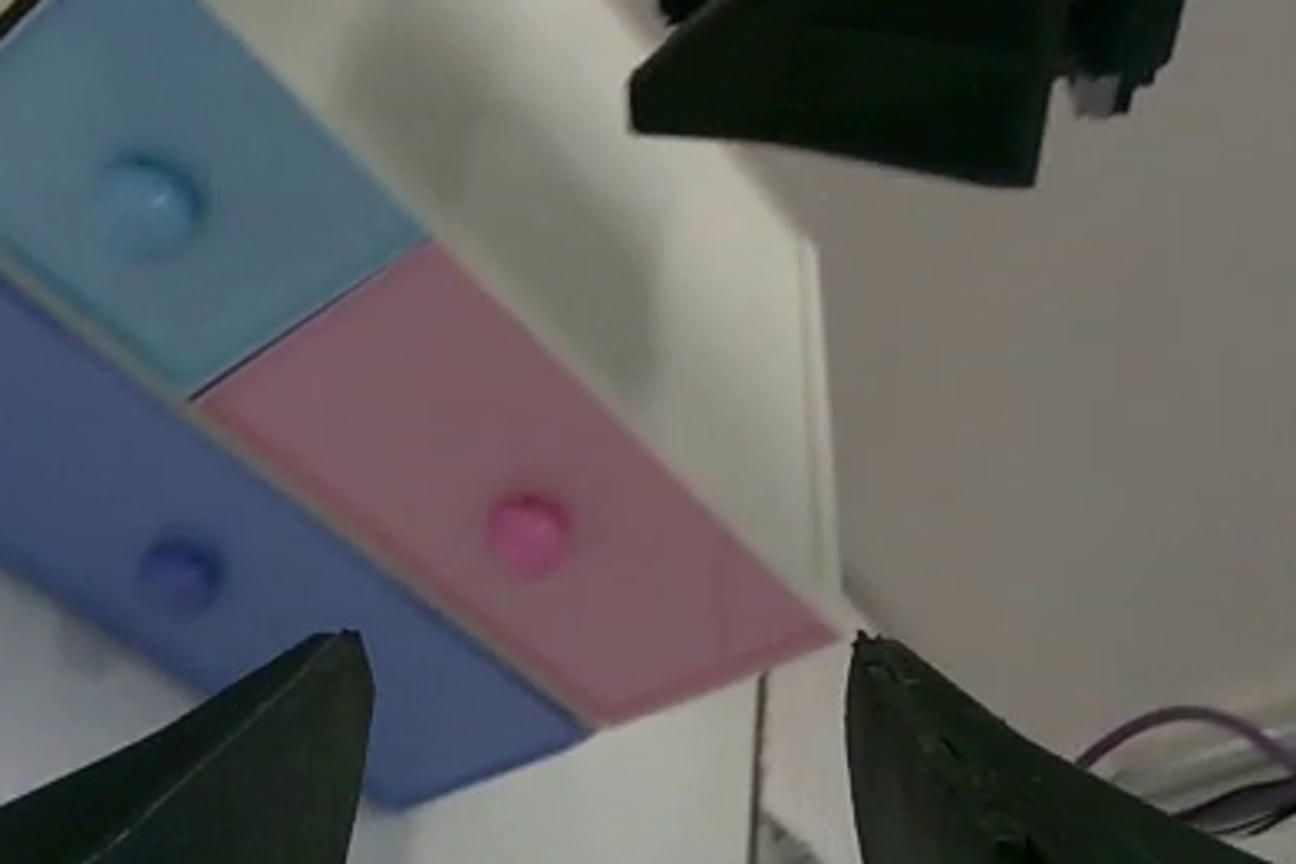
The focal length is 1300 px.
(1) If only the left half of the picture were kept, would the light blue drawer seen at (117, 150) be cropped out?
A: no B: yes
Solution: A: no
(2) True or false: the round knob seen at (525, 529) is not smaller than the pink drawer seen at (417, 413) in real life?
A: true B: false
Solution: B: false
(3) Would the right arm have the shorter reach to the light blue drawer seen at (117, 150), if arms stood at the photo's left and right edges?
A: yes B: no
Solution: B: no
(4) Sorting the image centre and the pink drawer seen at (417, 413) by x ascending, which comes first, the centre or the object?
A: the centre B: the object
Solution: B: the object
